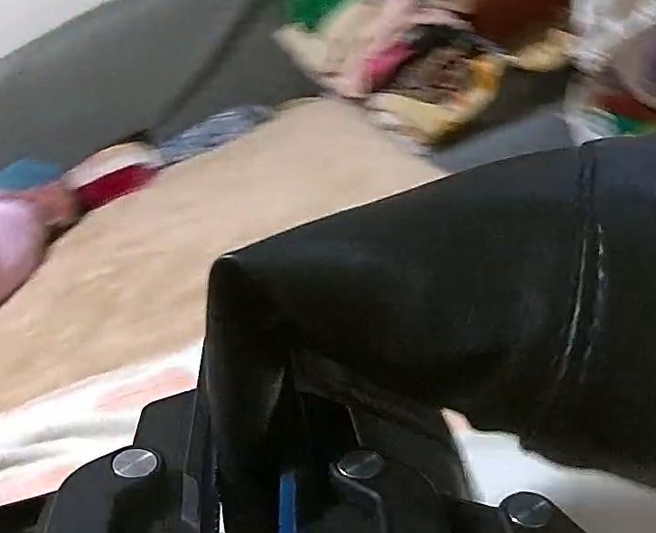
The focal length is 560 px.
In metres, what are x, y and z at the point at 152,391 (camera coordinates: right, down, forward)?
(-0.176, 0.131, 0.539)

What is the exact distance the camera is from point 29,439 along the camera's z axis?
0.50 metres

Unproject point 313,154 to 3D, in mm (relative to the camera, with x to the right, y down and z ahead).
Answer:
(-27, -227, 1117)

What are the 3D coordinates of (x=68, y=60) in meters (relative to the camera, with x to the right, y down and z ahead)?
(-0.906, -0.724, 1.709)

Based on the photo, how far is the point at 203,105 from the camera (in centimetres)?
179.2

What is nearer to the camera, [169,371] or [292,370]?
[292,370]

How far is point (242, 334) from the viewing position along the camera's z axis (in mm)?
85

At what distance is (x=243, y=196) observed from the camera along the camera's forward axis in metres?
1.04

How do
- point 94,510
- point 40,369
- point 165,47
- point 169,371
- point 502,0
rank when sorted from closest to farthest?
point 94,510
point 169,371
point 40,369
point 502,0
point 165,47

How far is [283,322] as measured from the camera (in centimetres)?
8.7

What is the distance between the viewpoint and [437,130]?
1.36m

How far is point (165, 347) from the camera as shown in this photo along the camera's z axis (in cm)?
62.1

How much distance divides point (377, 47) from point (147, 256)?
0.83m

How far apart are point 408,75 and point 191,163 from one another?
68.4 cm

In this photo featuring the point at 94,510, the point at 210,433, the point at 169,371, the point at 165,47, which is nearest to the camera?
the point at 94,510

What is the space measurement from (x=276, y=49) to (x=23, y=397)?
149.1cm

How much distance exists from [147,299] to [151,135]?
3.899ft

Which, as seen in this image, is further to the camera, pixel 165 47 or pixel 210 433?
pixel 165 47

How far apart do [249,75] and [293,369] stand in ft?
6.04

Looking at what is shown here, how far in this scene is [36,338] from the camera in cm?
79.2

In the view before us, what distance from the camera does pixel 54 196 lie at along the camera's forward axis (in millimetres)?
1364

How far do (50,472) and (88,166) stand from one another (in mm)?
1415
